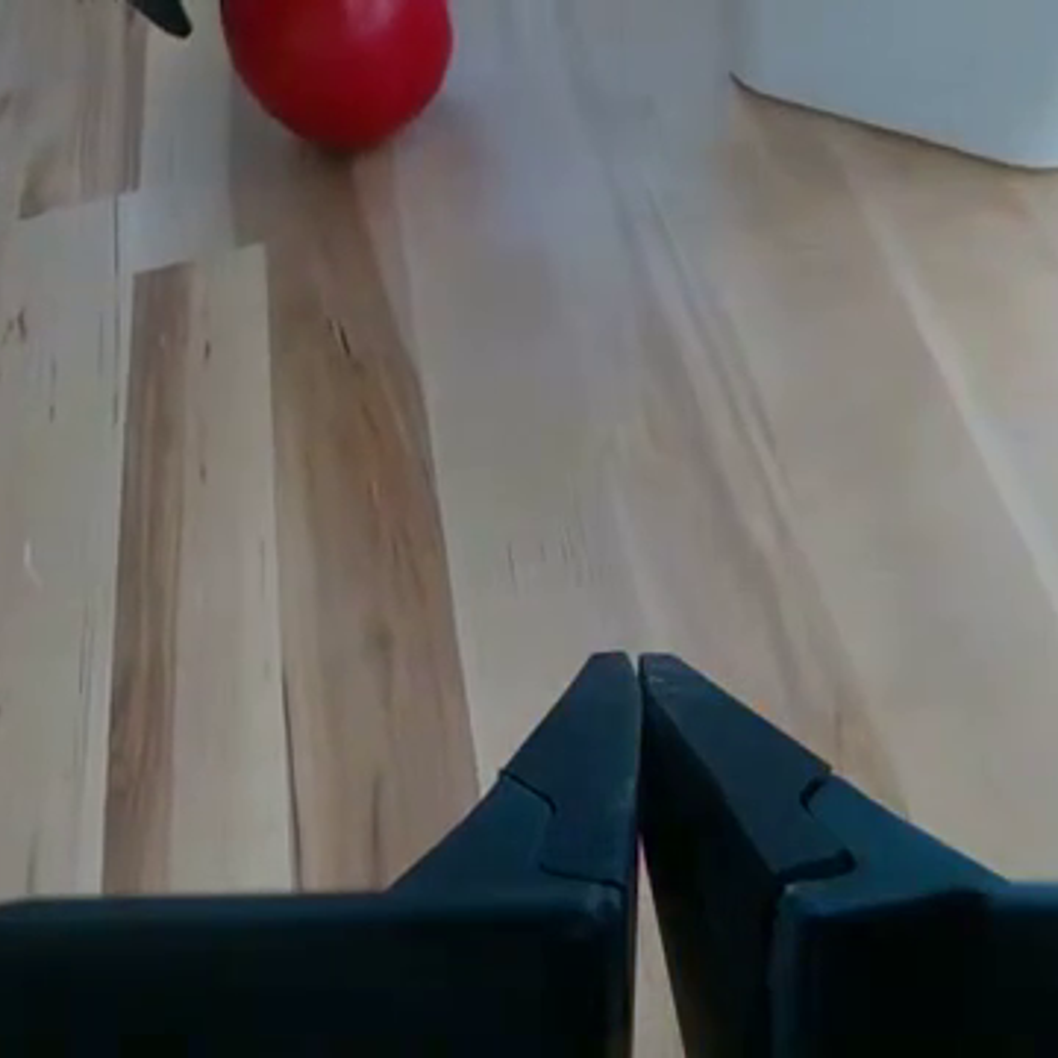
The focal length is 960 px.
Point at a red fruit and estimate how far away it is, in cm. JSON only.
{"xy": [342, 60], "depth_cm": 27.0}
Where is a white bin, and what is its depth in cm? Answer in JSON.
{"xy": [1006, 77], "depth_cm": 26.2}
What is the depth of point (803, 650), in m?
0.22
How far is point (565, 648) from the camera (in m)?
0.22
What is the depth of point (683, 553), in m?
0.23
